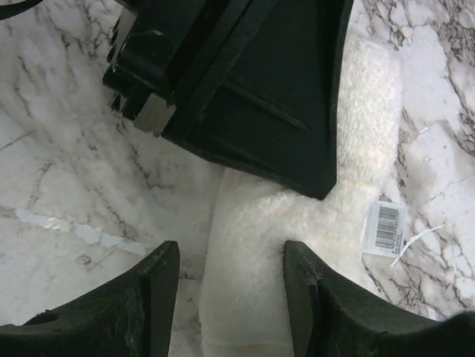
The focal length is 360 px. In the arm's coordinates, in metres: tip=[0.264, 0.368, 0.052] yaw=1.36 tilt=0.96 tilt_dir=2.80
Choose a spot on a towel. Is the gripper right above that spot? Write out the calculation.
Towel: at (268, 215)
Where the gripper would land: (232, 248)
Gap right in the picture ~ 0.015 m
Gap up in the picture ~ 0.013 m
Picture right, in the arm's axes = (cos(yaw), sin(yaw)) = (cos(1.36), sin(1.36)) = (0.209, 0.978)
Picture up, in the arm's axes = (-sin(yaw), cos(yaw)) = (-0.978, 0.209)
Move = gap right * picture right + gap up * picture up = 0.015 * (0.209, 0.978) + 0.013 * (-0.978, 0.209) = (-0.010, 0.017) m
New position = tip + move = (0.264, 0.368) + (-0.010, 0.017) = (0.254, 0.385) m
Length of the move = sqrt((-0.010)**2 + 0.017**2) = 0.01972 m
Lined up (within 0.02 m)? 0.01972 < 0.02, so yes
